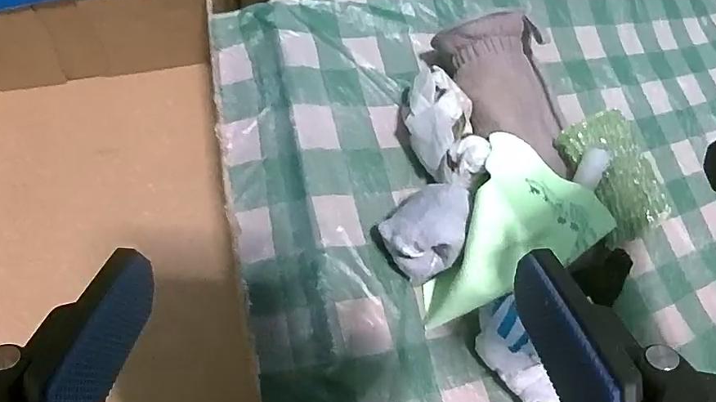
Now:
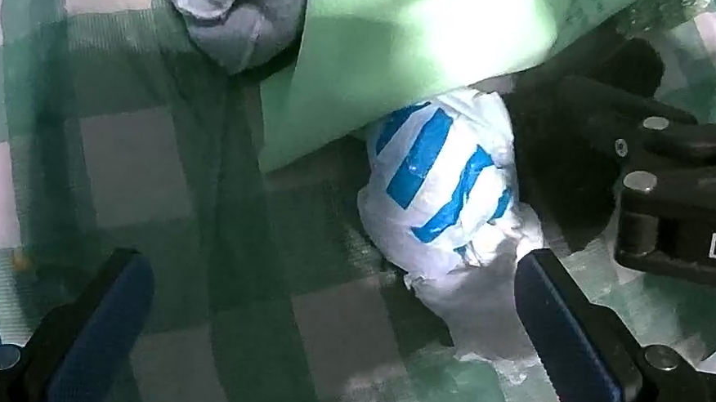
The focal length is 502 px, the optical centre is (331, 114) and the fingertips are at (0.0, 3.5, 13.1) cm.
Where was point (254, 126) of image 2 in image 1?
[421, 304]
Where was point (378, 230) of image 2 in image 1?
[486, 354]
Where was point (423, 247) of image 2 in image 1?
[510, 356]
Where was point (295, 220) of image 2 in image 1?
[442, 351]
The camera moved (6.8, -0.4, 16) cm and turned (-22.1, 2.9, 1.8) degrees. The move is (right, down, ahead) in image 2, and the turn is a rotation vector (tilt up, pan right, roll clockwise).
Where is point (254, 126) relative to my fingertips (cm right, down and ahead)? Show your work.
In image 1: (421, 304)
Lens distortion: too large to triangulate
Depth ≈ 16.2 cm
Right of the camera = (x - centre x) * depth / focal length = (254 - 331) * 16.2 / 502 = -2.5 cm
Down from the camera = (y - centre y) * depth / focal length = (126 - 114) * 16.2 / 502 = 0.4 cm
From the fingertips = (right, down, depth) - fingertips = (-2.5, 0.4, 16.2) - (0.0, 3.5, 13.1) = (-2.5, -3.1, 3.1) cm
If I closed now, would that point be between the fingertips? no
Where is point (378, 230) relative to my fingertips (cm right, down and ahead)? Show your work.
In image 1: (486, 354)
Lens distortion: too large to triangulate
Depth ≈ 13.7 cm
Right of the camera = (x - centre x) * depth / focal length = (378 - 331) * 13.7 / 502 = 1.3 cm
Down from the camera = (y - centre y) * depth / focal length = (230 - 114) * 13.7 / 502 = 3.2 cm
From the fingertips = (right, down, depth) - fingertips = (1.3, 3.2, 13.7) - (0.0, 3.5, 13.1) = (1.3, -0.3, 0.6) cm
If I closed now, would that point be between the fingertips? maybe
